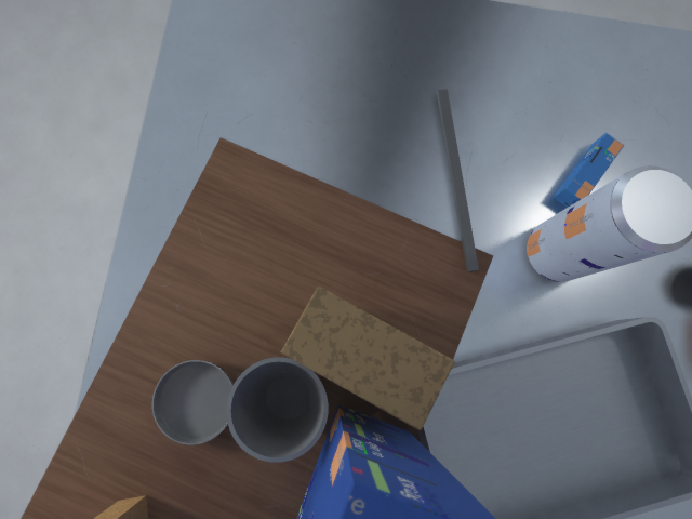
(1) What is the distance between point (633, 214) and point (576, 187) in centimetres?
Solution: 12.6
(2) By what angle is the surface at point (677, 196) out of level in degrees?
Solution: 0
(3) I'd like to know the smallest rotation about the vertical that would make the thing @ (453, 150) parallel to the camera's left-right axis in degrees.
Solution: 83
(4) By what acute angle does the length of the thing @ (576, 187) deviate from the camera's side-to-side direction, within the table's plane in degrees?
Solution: 52
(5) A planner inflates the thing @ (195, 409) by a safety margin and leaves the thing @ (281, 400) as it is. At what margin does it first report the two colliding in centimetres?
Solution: 1.6
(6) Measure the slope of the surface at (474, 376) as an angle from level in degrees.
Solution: 0
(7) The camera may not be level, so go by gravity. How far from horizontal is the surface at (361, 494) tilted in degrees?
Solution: 0
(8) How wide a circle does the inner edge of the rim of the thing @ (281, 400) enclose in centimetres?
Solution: 5.7
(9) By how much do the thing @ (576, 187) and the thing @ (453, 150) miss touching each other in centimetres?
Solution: 7.7
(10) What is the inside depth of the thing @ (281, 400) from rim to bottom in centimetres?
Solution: 8.0
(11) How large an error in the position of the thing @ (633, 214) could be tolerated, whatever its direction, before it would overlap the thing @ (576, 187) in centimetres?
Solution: 1.3
